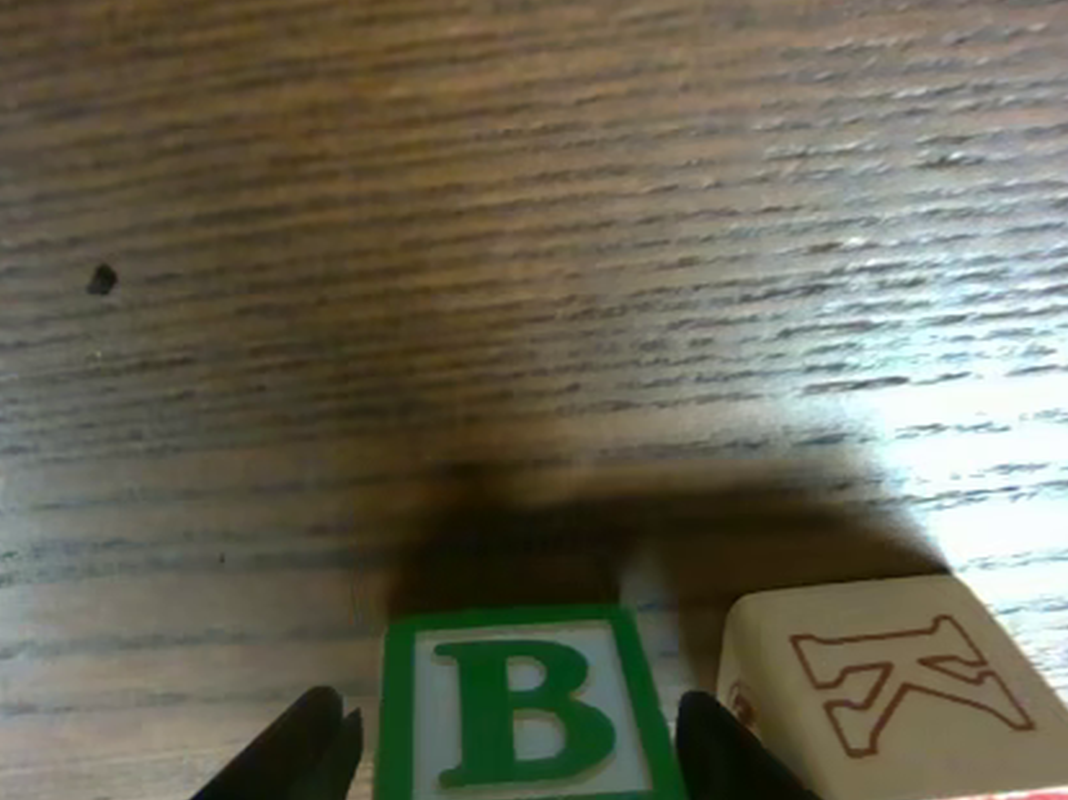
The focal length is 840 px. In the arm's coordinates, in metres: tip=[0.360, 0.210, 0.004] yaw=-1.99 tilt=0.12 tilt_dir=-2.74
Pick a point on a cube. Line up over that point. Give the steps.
Cube: pixel (527, 767)
Going straight down, the gripper lands at: (496, 655)
Gap right in the picture ≈ 0.001 m
Gap up in the picture ≈ 0.009 m (measured parallel to the ground, though from here the point appears below the landing spot)
Picture right, in the arm's axes = (cos(yaw), sin(yaw)) = (cos(-1.99), sin(-1.99)) = (-0.407, -0.913)
Picture up, in the arm's axes = (-sin(yaw), cos(yaw)) = (0.913, -0.407)
Move = gap right × picture right + gap up × picture up = 0.001 × (-0.407, -0.913) + 0.009 × (0.913, -0.407) = (0.008, -0.005) m
Target = tip + move = (0.360, 0.210) + (0.008, -0.005) = (0.368, 0.205) m
Distance to move = √(0.008² + (-0.005)²) = 0.009 m
Lined up before moving (within 0.02 m)? 0.009 < 0.02, so yes
